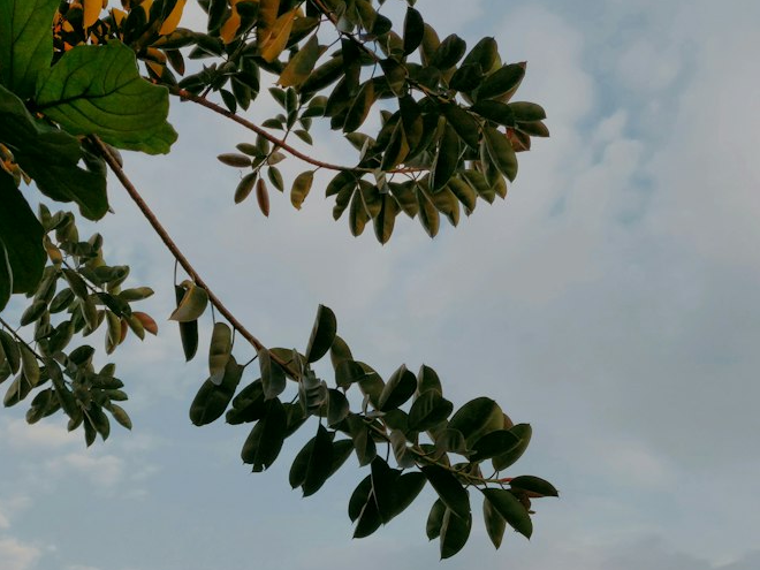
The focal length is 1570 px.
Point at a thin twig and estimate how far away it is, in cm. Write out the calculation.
Pixel: (173, 244)
Opposite edges: (92, 137), (274, 361)
Size in pixels = √((274 - 92)² + (361 - 137)²) = 289 px
True size ≈ 50.3 cm
Depth = focal length × true size / size in pixels = 1570 × 50.3 / 289 = 273.3 cm
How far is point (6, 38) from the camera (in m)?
1.501
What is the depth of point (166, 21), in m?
3.043
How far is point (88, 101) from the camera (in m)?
1.531
